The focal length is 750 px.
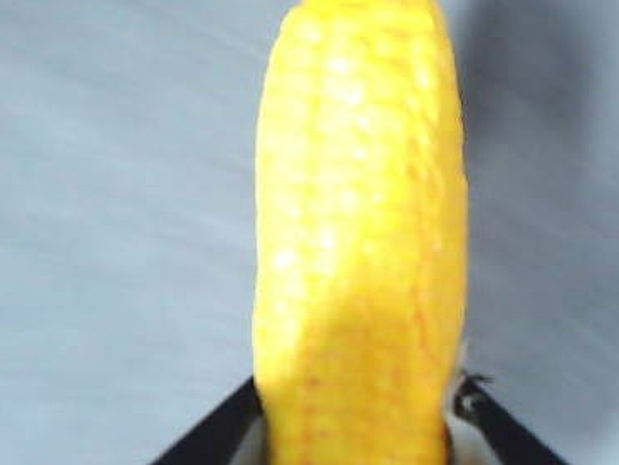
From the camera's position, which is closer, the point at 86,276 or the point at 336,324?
the point at 336,324

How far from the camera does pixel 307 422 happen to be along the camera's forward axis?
107 millimetres

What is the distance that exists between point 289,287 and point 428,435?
0.097 feet

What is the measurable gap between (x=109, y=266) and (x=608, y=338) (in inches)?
5.12

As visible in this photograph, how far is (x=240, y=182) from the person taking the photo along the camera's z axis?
19.7 cm

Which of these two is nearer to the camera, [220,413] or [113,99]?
[220,413]

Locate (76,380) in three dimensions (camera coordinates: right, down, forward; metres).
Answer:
(-0.065, 0.041, 0.215)

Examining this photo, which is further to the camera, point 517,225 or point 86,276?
point 86,276

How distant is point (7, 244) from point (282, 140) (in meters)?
0.13

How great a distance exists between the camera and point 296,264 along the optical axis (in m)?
0.11

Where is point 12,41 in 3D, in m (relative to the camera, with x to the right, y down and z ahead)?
(-0.079, -0.051, 0.211)

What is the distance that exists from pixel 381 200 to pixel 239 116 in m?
0.10

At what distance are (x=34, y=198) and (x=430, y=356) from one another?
0.14 m

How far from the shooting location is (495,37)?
0.577ft

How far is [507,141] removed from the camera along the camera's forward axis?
0.581 ft

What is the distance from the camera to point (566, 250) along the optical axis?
0.576 feet

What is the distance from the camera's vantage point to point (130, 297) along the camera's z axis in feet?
0.68

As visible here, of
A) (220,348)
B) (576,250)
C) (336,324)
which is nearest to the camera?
(336,324)

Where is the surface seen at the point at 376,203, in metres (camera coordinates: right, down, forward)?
(0.009, -0.004, 0.106)

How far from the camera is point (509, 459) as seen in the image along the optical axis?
0.10m

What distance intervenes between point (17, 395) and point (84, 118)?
8.1 centimetres

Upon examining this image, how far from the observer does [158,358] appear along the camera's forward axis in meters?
0.21

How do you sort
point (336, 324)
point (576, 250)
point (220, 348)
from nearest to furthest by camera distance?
point (336, 324) → point (576, 250) → point (220, 348)
